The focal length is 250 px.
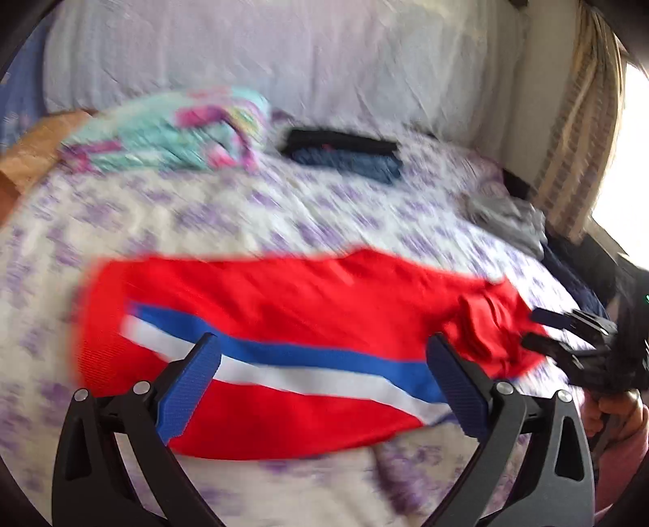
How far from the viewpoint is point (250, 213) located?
29.1 centimetres

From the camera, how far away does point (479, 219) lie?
0.537 metres

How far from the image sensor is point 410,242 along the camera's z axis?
1.214 feet

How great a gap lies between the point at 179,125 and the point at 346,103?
579 millimetres

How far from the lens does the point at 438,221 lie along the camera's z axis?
46.8cm

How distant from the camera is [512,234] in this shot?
50.6cm

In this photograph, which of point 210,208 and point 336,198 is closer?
point 210,208

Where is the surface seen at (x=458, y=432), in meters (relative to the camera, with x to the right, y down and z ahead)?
(0.110, 0.133, 0.145)

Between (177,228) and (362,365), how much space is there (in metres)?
0.237

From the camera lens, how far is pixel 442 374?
91 mm

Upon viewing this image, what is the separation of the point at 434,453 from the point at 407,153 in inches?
31.39

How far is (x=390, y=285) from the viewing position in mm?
251

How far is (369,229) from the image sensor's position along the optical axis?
36.8cm

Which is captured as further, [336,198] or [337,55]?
[337,55]

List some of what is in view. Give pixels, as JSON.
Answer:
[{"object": "curtain", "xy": [576, 142]}]

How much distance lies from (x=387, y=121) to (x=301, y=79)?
1.080 feet

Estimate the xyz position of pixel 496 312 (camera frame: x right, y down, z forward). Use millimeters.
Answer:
(203, 54, 235)

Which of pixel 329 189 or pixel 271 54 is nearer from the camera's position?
pixel 329 189
